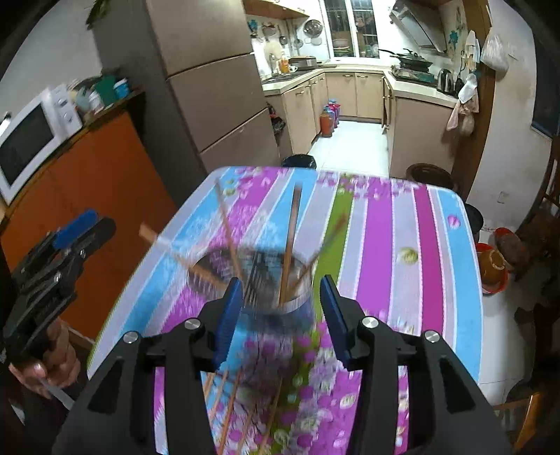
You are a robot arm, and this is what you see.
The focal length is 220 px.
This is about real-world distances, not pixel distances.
the spot at pixel (348, 177) to the spot at pixel (431, 181) dist: 114.9 centimetres.
the spot at pixel (367, 281) distance from lens: 34.9 centimetres.
the spot at pixel (158, 198) z-depth: 91.8 centimetres.
